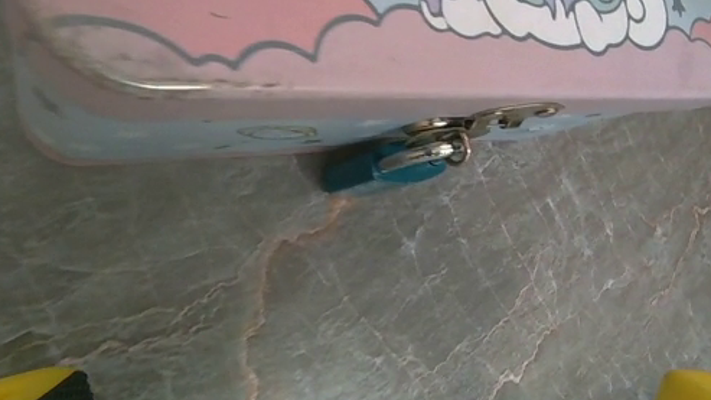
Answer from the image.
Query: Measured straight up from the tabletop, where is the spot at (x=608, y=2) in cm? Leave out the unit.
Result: 7.4
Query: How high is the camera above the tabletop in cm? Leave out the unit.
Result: 14.1
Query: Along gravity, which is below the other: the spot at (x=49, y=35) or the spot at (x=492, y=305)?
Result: spot at (x=492, y=305)
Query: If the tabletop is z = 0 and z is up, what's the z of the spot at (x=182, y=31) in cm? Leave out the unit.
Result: 7.5
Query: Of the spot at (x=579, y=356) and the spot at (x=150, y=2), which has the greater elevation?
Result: spot at (x=150, y=2)
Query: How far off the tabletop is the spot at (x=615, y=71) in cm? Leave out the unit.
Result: 7.4
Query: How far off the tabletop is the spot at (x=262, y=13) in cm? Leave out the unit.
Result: 7.5
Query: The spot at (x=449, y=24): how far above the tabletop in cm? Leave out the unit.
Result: 7.5
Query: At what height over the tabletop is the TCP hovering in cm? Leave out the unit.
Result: 5.9
